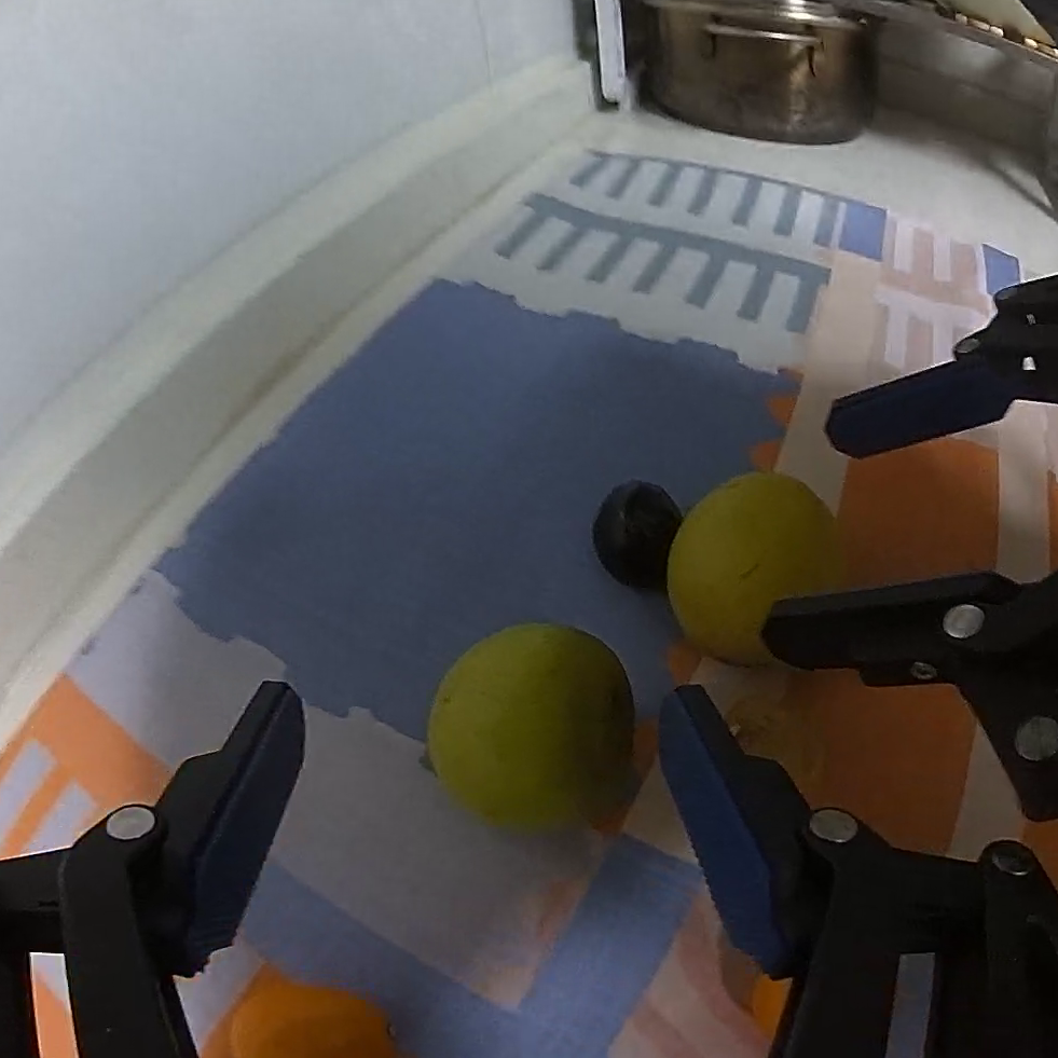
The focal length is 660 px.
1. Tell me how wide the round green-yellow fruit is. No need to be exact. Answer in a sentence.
A grasp on the round green-yellow fruit requires a jaw opening of about 2 inches.
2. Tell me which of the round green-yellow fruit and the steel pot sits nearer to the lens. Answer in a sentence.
Of the two, the round green-yellow fruit and the steel pot, the one nearest the camera is the round green-yellow fruit.
